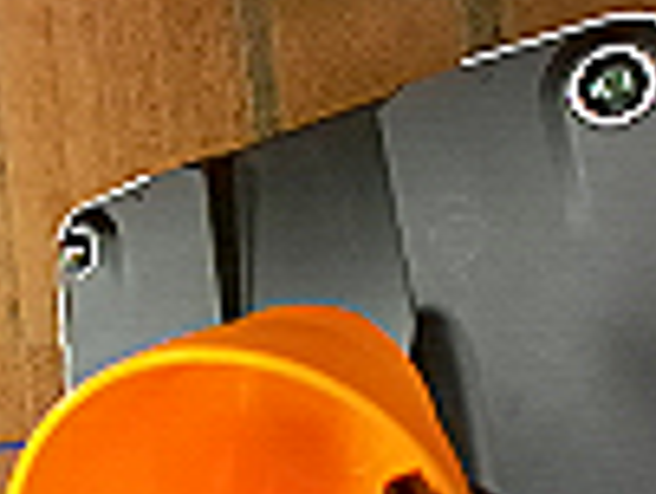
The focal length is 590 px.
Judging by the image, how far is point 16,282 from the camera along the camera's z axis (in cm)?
113.8

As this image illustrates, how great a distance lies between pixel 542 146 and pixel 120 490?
364 millimetres

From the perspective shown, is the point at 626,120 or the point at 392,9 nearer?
the point at 626,120

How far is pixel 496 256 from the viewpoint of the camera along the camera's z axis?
1.414 feet

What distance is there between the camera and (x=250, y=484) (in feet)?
0.56

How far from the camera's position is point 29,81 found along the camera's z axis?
1085 millimetres

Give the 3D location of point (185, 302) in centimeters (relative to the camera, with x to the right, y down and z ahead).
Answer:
(-13.8, 5.4, 57.6)

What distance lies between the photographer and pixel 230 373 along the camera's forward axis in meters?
0.16

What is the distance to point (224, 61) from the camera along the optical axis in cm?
87.8

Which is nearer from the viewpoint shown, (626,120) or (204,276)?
(626,120)

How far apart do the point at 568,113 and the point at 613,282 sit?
122 mm

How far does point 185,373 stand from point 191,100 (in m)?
0.82

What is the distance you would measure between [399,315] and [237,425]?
0.34 m

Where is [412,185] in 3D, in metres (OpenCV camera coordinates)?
(0.067, -0.049, 0.463)

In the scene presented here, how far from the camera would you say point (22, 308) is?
1136 mm

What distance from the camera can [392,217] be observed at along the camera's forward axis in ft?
1.55

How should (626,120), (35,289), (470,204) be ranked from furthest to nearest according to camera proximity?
(35,289), (470,204), (626,120)

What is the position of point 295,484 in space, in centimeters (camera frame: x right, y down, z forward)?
(-0.9, 7.0, 17.3)

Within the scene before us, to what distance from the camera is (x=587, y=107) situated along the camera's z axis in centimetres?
39.9

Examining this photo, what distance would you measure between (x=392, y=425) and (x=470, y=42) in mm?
677

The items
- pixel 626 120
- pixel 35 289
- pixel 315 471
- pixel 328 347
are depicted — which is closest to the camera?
pixel 328 347

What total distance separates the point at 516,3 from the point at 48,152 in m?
0.83

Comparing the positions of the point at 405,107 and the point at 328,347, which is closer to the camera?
the point at 328,347
